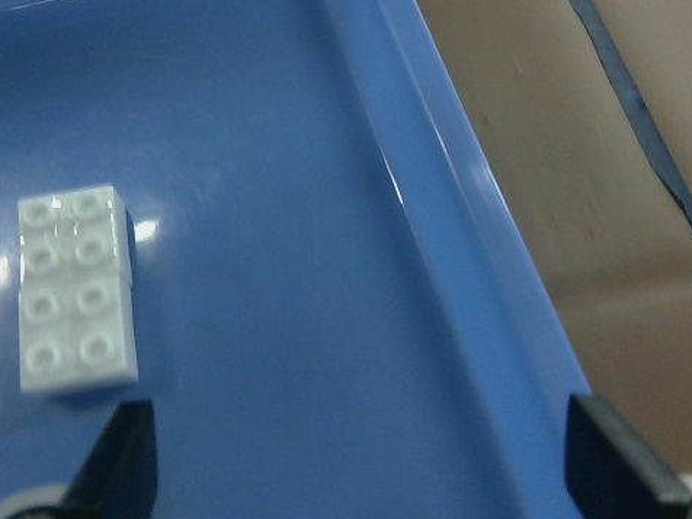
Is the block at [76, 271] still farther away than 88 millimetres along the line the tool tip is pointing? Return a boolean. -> False
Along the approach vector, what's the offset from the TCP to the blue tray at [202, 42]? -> 129 millimetres.
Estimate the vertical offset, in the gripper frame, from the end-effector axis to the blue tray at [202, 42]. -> 100 millimetres up.
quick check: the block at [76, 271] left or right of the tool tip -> Left.
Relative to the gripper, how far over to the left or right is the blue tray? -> 56 millimetres to the left.
